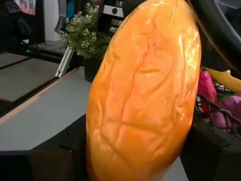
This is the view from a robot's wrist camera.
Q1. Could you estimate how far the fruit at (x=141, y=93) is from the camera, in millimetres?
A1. 68

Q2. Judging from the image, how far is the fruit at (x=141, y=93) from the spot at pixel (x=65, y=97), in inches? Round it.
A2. 14

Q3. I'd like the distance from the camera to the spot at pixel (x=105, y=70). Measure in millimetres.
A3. 76

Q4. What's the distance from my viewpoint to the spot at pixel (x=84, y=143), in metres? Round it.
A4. 0.07

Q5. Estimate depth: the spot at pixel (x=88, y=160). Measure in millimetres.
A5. 75

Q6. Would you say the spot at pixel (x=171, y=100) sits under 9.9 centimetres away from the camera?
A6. Yep.

